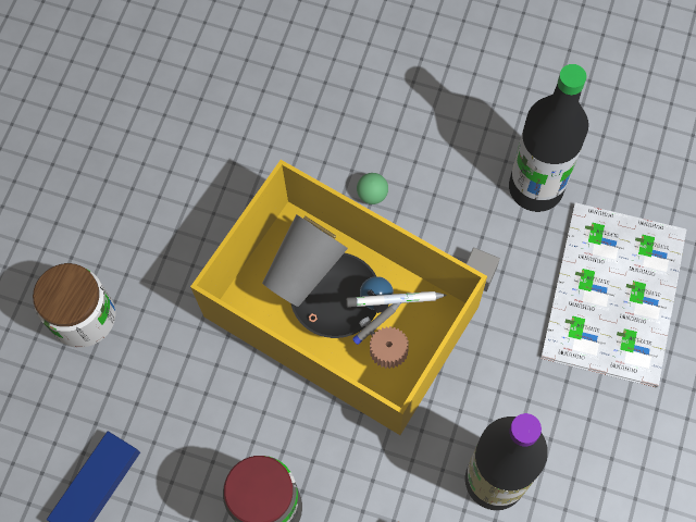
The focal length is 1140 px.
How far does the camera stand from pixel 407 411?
1.354 m

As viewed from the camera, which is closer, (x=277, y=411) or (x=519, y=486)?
(x=519, y=486)

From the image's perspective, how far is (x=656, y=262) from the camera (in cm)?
149.8

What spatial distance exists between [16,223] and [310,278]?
0.425 metres

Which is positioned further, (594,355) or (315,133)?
(315,133)

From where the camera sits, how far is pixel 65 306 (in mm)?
1400

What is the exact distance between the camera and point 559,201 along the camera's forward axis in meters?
1.542

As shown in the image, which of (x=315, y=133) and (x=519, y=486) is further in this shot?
(x=315, y=133)

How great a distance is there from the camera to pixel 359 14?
1.652 m

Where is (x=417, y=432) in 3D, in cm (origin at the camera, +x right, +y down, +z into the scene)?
(8.7, 21.6, 143.6)

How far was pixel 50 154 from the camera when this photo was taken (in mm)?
1581

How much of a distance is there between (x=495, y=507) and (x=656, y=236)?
0.427 m

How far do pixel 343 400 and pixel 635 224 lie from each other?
1.501ft

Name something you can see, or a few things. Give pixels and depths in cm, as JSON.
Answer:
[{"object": "cup", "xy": [301, 261], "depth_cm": 141.3}, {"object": "jar", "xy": [262, 492], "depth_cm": 126.8}, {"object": "gear", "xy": [388, 347], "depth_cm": 141.2}]

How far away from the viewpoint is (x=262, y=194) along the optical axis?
4.689 ft

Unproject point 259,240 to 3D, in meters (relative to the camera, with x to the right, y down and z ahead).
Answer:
(-0.118, -0.027, 1.521)

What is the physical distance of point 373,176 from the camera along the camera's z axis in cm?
151.6

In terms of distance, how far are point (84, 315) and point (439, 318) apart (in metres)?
0.451
